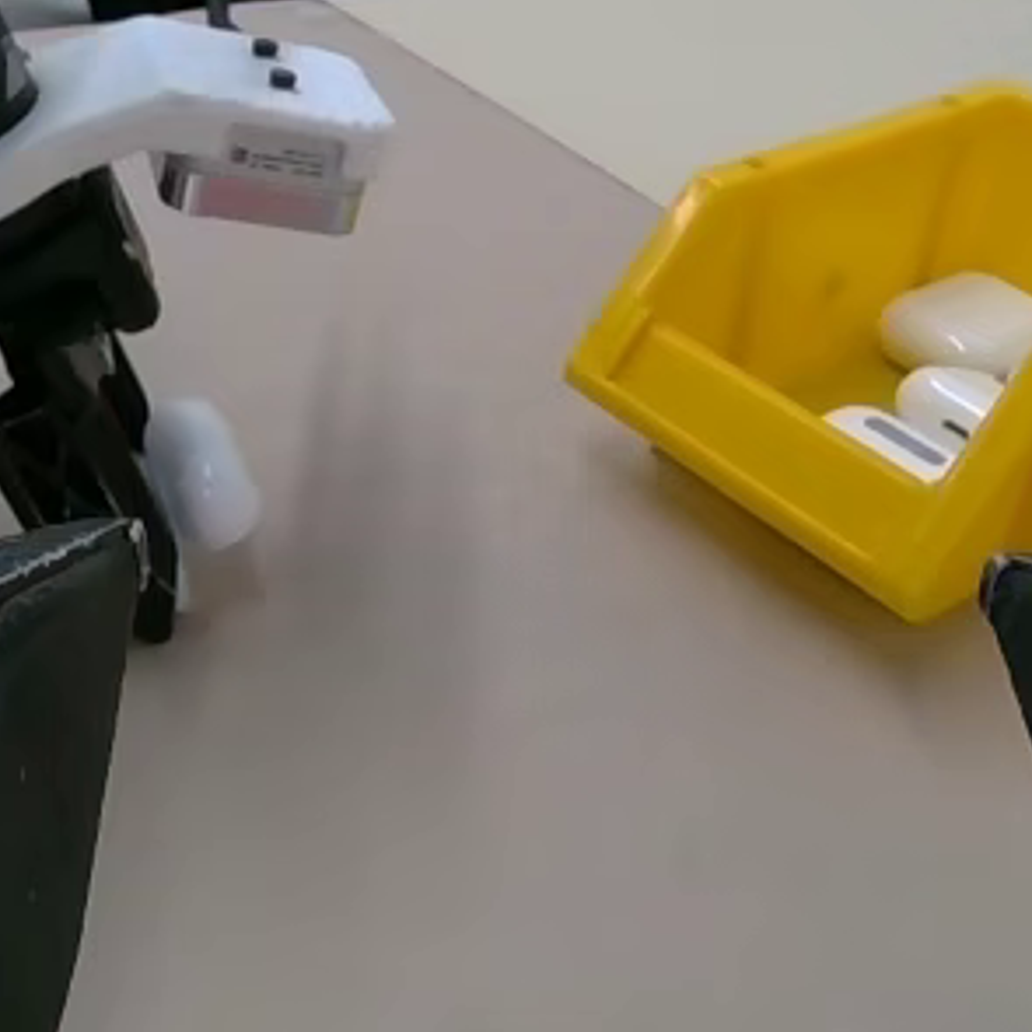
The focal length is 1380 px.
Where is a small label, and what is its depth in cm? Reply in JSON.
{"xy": [260, 152], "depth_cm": 26.8}
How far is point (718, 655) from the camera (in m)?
0.313
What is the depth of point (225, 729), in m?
0.292
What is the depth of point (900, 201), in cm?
40.6
